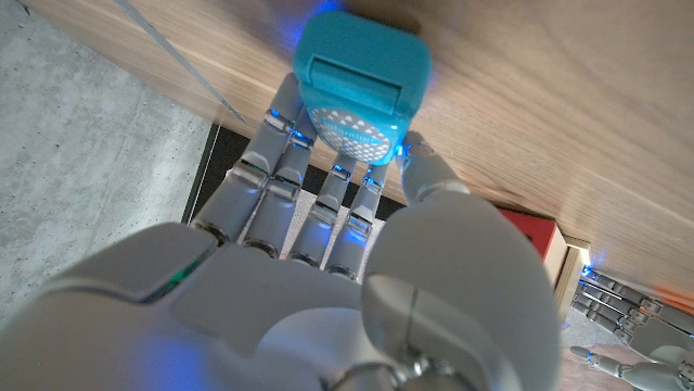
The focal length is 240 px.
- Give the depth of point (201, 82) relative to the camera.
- around 0.298 m
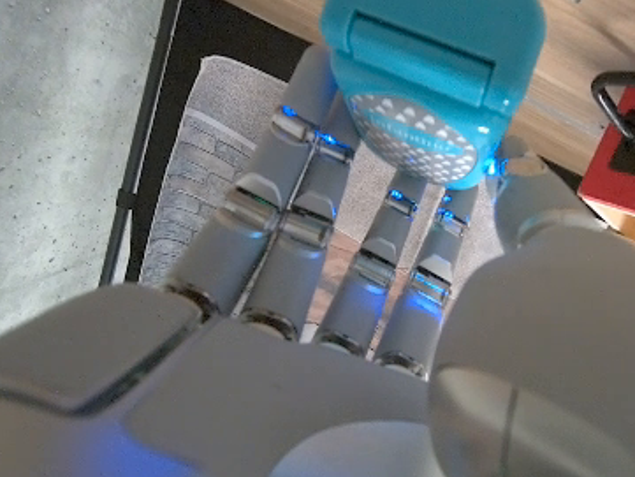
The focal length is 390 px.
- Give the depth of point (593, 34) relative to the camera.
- around 0.233 m
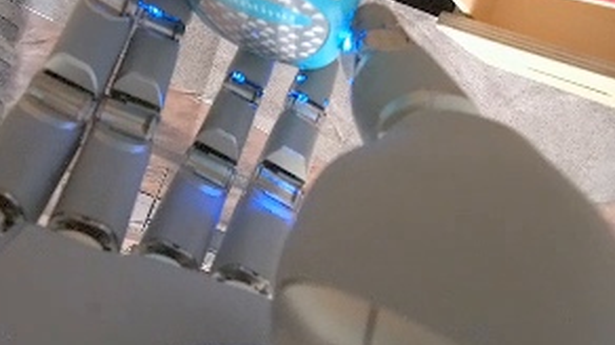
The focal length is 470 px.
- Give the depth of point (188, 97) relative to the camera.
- around 0.602 m
